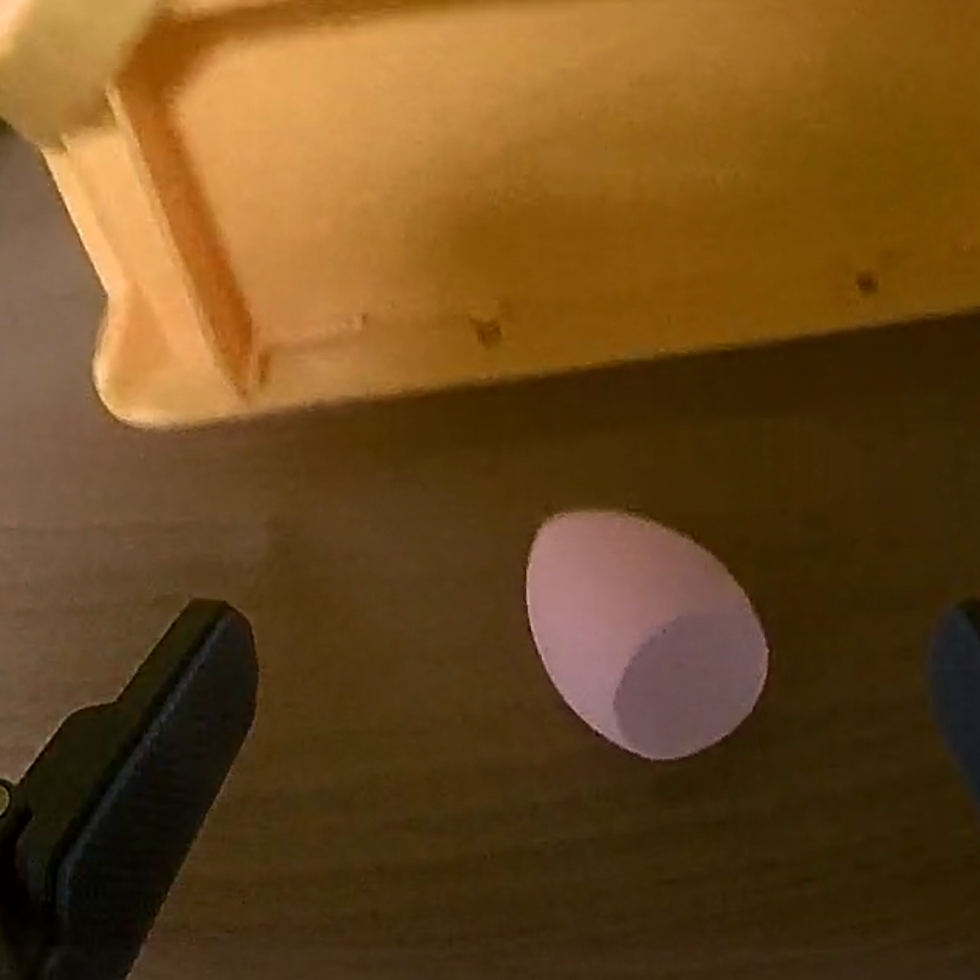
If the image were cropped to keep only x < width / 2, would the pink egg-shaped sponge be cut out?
Yes

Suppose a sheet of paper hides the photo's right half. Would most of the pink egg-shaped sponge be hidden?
Yes

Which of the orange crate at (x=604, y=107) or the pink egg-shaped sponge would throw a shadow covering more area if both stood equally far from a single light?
The orange crate

